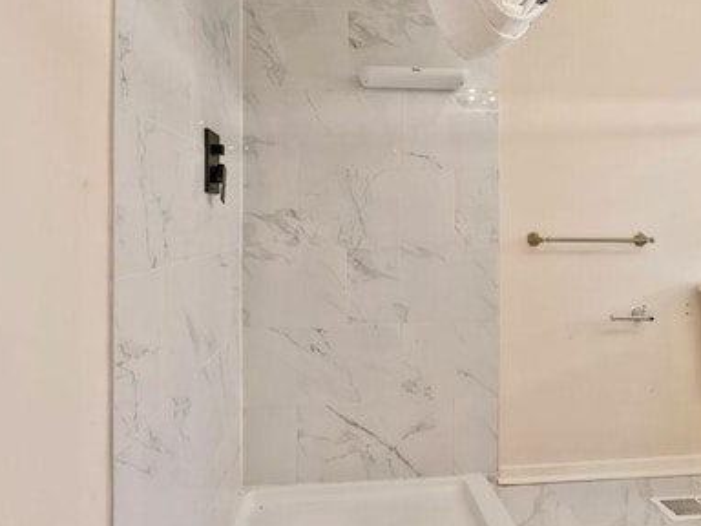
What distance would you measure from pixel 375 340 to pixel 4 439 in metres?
1.50

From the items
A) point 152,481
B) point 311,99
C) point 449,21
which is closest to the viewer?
point 152,481

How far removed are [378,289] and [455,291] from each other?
0.99 feet

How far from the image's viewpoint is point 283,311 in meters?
1.97

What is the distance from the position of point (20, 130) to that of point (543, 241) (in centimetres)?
188

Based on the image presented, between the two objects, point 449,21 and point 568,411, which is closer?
point 449,21

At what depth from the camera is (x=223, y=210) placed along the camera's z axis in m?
1.67

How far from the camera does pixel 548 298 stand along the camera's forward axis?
209cm

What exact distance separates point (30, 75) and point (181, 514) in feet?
3.11

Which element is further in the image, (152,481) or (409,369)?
(409,369)

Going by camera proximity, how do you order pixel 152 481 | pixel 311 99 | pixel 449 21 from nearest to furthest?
pixel 152 481
pixel 449 21
pixel 311 99

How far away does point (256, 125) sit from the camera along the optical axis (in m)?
1.95

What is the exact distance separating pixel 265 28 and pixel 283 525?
1764 millimetres

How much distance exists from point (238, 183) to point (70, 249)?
1.23 meters

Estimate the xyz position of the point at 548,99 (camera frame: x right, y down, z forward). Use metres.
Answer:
(0.83, -0.68, 2.08)

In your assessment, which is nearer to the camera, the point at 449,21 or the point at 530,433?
the point at 449,21

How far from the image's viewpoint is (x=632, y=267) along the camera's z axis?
2099mm

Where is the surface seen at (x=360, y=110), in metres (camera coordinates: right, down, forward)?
(0.05, -0.57, 1.95)

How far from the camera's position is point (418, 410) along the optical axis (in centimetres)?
197

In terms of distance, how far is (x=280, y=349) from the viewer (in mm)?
1978

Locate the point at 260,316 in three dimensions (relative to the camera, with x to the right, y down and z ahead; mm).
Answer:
(-329, 201, 1978)

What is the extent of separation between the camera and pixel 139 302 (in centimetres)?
92

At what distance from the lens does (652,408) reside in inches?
82.7
